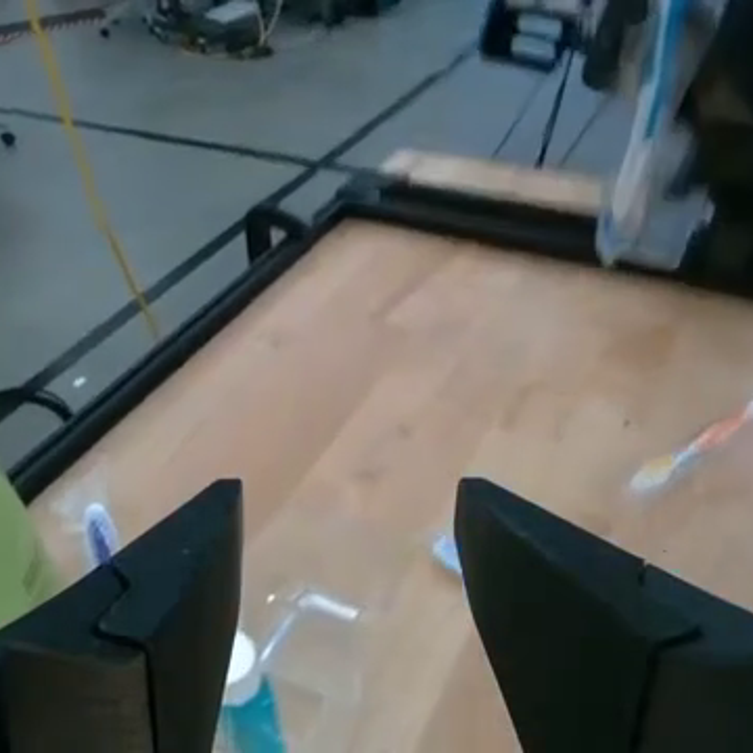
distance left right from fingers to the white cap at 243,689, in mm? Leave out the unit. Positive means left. +27
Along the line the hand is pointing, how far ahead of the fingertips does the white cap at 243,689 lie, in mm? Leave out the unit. 120
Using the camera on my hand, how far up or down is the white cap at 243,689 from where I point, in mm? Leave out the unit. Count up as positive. -156
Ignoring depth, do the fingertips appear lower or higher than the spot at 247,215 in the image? lower
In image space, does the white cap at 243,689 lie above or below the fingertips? below
